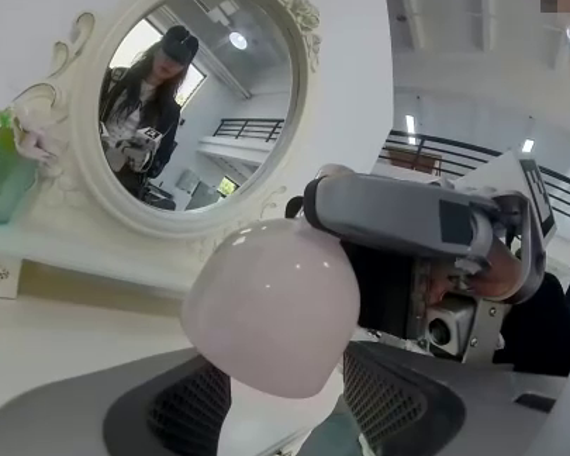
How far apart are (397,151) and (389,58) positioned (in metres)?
2.791

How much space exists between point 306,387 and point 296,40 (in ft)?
2.294

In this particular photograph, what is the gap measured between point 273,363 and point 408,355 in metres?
0.052

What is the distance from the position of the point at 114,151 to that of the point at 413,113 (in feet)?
19.208

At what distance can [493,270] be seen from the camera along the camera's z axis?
0.288 ft

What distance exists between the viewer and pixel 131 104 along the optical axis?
1.046 ft

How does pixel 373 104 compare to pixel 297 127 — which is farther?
pixel 373 104

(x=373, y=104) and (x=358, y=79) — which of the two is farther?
(x=373, y=104)

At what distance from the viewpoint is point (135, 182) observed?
37.6cm

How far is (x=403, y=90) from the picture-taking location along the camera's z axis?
387.1cm

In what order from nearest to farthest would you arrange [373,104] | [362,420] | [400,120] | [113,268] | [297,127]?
1. [362,420]
2. [113,268]
3. [297,127]
4. [373,104]
5. [400,120]

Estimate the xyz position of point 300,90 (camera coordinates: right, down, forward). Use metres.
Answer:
(0.041, -0.399, 0.557)

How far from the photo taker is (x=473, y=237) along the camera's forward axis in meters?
0.085

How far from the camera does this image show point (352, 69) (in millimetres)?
672

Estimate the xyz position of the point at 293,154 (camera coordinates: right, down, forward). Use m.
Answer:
(0.024, -0.217, 0.606)

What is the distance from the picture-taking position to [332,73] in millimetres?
600

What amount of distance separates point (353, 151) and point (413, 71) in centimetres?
462.6

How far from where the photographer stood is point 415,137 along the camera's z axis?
3.111 m

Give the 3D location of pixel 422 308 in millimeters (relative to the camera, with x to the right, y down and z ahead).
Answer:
(86, 51, 113)

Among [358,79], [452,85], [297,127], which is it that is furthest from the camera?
[452,85]

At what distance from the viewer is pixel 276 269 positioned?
0.078 metres

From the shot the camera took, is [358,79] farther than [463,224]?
Yes

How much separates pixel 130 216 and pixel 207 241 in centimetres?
19.0
